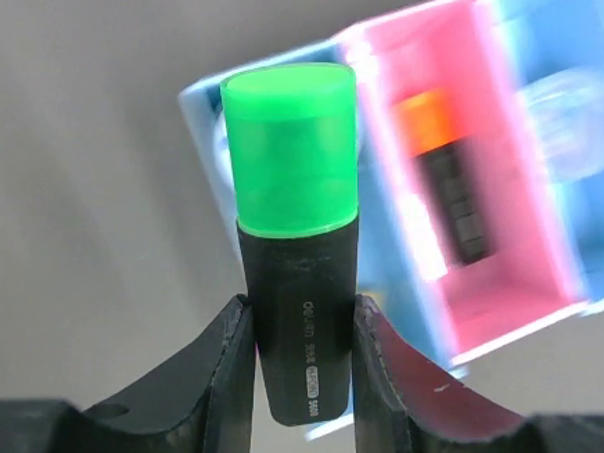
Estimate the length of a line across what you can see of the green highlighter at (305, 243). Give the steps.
Actual span: about 2.6 cm
Edge pixels: (242, 251), (356, 237)
Apparent span = sqrt((356 - 242)^2 + (251 - 237)^2) = 115 px
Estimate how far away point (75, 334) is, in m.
0.292
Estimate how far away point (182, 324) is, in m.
0.303
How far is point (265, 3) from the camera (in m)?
0.310
